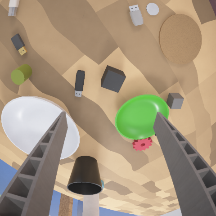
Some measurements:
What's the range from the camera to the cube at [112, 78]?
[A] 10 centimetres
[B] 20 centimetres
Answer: [B]
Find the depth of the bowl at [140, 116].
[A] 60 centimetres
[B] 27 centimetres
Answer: [B]
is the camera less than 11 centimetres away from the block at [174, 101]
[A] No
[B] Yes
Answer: [A]
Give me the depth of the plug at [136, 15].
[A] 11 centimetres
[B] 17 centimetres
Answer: [B]
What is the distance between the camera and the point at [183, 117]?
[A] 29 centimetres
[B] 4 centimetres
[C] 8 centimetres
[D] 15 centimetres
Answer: [A]
